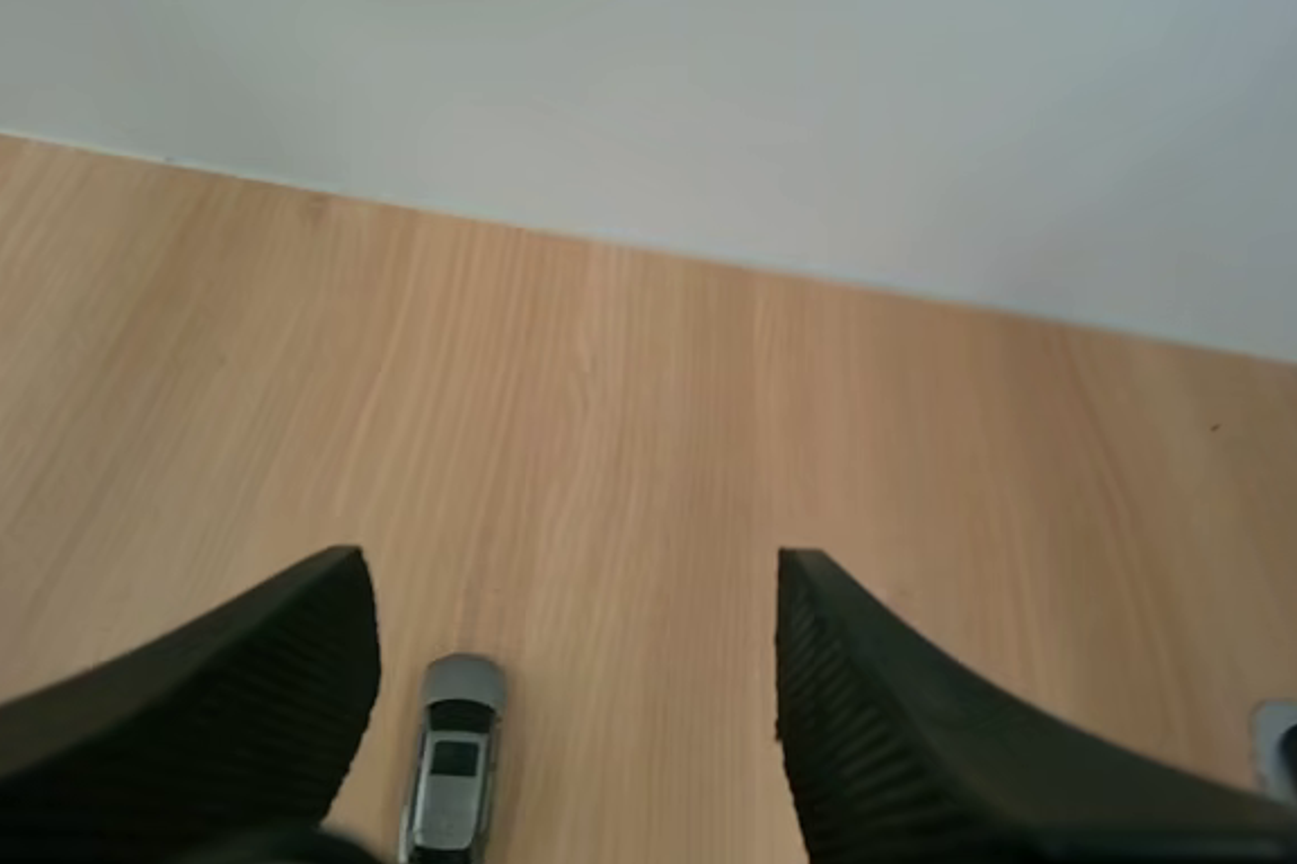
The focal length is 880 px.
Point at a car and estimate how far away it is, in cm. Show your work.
Location: (461, 695)
Edges: (416, 762), (495, 773)
Apparent size = √((495 - 416)² + (773 - 762)²) = 80 px
Physical size ≈ 2.4 cm
Depth = focal length × physical size / apparent size = 880 × 2.4 / 80 = 26.4 cm
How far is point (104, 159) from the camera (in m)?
0.405
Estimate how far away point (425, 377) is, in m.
0.367
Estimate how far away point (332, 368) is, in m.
0.361
